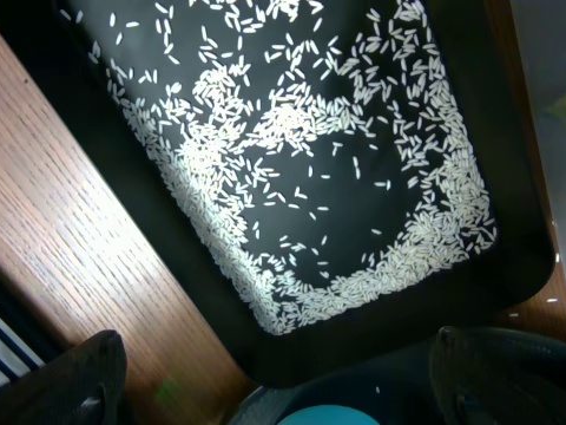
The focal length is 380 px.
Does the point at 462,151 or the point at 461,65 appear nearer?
the point at 461,65

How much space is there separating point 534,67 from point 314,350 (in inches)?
8.11

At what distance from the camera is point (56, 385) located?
0.07 m

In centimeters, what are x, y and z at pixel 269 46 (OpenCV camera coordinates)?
(-0.7, -8.4, 19.5)

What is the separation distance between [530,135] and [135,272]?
0.26 metres

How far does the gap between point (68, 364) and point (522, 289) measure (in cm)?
22.2

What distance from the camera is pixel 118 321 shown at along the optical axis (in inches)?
10.75

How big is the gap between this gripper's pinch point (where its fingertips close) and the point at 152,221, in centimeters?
14.2

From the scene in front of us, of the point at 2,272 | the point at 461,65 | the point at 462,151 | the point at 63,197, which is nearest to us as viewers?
the point at 461,65

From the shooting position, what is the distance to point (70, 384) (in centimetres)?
7.1

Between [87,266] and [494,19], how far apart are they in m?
0.28

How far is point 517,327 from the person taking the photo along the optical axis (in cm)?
26.6

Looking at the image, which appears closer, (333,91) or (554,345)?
(333,91)

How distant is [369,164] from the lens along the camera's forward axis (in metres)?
0.22

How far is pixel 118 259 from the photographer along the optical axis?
9.95 inches

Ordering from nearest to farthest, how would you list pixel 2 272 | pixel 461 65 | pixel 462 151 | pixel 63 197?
pixel 461 65, pixel 462 151, pixel 63 197, pixel 2 272

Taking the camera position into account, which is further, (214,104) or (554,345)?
(554,345)

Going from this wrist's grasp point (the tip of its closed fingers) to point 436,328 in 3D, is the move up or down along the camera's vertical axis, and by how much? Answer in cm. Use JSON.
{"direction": "down", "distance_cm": 3.5}

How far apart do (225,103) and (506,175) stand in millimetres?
157

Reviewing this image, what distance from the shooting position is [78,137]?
18.5cm

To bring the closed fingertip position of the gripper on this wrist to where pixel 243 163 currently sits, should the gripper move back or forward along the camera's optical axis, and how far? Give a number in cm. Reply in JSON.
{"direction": "forward", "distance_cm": 12.3}

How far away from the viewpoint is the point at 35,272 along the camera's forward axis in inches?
10.11

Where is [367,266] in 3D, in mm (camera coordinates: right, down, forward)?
(54, 34, 245)

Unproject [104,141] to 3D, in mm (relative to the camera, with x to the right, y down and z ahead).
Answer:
(-94, -38, 200)

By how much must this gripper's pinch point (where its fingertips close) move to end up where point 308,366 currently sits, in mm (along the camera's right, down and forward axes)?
(18, 63, 146)

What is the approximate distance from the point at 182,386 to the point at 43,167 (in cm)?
18.9

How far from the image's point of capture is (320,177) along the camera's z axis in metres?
0.22
